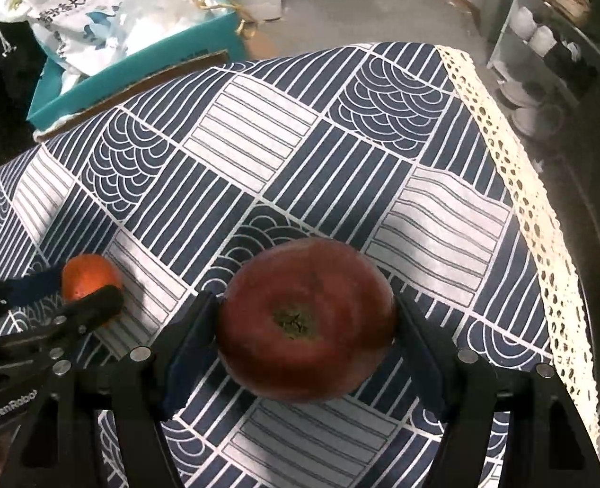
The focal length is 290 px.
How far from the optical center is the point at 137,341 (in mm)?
161

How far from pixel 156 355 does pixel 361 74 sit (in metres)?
0.215

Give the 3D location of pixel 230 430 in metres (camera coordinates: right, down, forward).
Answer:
(-0.040, 0.108, 0.140)

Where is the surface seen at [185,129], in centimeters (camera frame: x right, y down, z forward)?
(-8.5, -8.3, 19.1)

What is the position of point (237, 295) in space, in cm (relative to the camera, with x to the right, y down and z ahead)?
(-2.2, 1.8, 10.0)

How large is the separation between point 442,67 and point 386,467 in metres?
0.279

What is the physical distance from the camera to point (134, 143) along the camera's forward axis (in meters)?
0.191

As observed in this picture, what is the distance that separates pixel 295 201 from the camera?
18.0 centimetres

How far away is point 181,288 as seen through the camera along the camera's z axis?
0.171 metres

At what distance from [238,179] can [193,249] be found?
0.054 meters

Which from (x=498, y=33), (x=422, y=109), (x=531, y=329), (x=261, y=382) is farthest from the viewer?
(x=498, y=33)

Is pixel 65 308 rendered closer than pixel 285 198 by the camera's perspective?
Yes

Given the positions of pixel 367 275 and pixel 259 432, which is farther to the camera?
pixel 259 432

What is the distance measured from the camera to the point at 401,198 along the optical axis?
0.168 metres

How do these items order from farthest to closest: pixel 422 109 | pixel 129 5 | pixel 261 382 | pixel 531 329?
pixel 129 5 > pixel 422 109 > pixel 531 329 > pixel 261 382

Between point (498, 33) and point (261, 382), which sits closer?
point (261, 382)

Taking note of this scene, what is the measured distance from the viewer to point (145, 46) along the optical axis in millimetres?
293

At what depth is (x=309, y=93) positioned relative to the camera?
0.623ft

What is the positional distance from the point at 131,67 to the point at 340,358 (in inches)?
15.73

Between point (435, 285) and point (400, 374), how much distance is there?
53mm

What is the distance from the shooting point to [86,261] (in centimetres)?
14.2

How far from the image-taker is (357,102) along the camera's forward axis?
0.189 m

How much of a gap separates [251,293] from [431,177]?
5.30 inches
